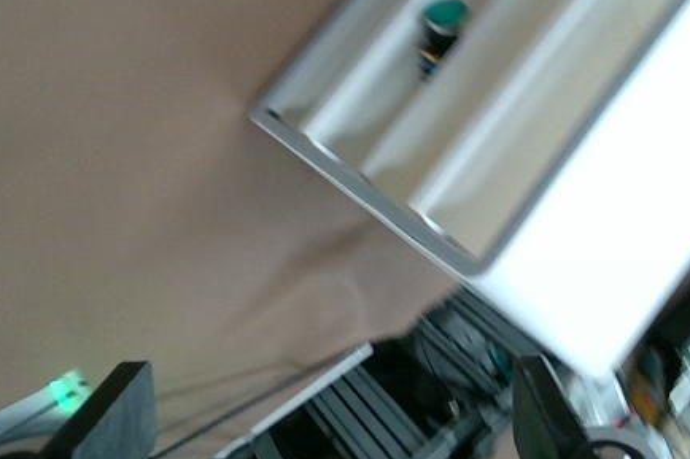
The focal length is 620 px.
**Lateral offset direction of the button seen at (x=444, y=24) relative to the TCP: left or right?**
Right

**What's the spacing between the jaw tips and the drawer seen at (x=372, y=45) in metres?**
0.384 metres

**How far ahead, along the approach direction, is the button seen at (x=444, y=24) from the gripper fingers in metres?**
0.373 metres

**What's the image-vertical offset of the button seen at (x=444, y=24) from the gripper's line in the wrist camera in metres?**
Up: 0.128 metres

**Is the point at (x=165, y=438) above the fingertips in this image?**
No

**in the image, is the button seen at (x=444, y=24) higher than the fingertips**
Yes

